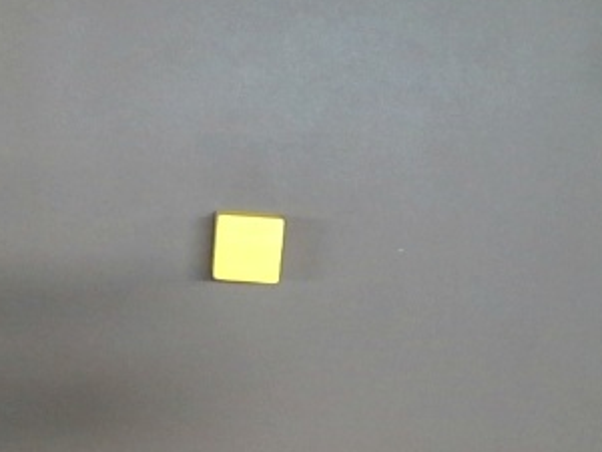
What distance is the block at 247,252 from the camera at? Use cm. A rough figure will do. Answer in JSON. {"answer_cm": 58}
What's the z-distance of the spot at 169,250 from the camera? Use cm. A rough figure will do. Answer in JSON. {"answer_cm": 62}
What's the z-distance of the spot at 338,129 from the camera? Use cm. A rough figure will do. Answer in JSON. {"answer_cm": 63}
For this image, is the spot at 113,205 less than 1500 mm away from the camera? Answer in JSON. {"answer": true}
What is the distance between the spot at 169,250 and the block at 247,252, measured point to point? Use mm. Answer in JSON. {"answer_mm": 75}
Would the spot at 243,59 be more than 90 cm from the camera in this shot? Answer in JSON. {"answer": false}
